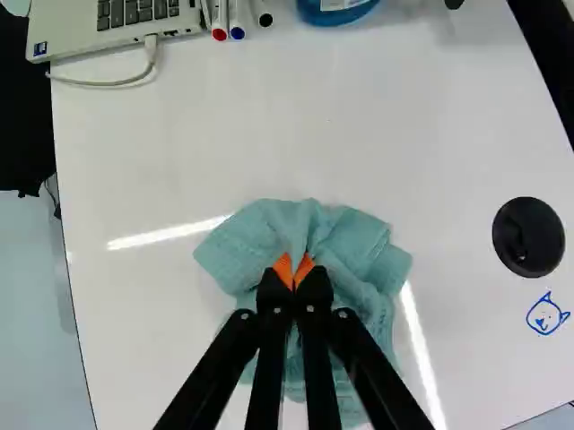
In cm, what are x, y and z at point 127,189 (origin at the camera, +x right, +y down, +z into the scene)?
(-18.6, -3.7, 23.9)

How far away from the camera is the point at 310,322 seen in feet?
0.40

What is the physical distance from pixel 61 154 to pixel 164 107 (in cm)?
13.2

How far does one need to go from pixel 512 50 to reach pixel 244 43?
338mm

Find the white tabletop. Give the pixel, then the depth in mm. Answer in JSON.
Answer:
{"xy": [179, 133], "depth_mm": 246}

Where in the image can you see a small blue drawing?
(545, 315)

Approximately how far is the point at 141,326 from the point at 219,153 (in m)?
0.20

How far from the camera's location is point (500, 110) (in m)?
0.25

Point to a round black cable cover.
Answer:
[527, 238]

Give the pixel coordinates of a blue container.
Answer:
[336,10]

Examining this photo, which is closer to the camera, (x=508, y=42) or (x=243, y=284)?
(x=243, y=284)

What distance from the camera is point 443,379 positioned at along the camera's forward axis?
21.6 cm

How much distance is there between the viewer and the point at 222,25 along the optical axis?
24.6 centimetres

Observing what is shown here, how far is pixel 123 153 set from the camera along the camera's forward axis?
9.58 inches

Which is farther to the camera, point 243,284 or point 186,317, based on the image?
point 186,317

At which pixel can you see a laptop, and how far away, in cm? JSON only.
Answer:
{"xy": [111, 28], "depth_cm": 24.8}

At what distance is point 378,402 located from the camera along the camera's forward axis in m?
0.09

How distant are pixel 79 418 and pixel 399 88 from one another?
66.61 inches

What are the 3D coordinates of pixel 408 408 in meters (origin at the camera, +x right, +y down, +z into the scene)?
(0.043, 0.071, 0.080)

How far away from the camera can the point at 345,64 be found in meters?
0.26

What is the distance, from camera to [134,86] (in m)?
0.25

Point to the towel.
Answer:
(270, 235)

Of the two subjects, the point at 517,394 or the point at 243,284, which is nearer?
the point at 243,284
